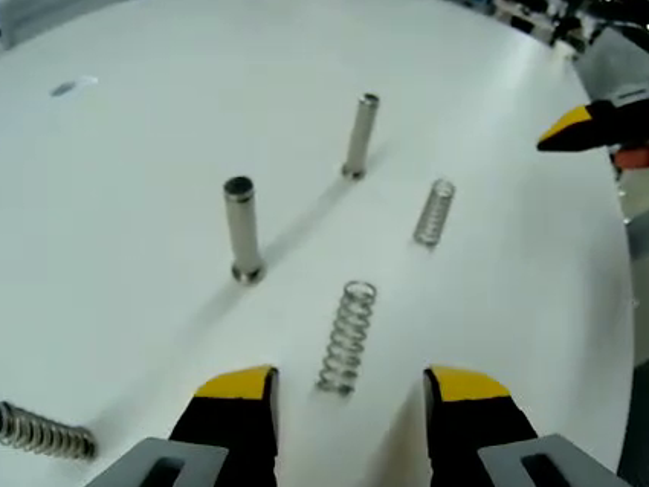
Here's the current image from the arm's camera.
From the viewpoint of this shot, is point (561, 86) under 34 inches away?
yes
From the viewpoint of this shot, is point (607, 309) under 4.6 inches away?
no
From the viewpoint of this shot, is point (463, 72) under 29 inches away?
yes
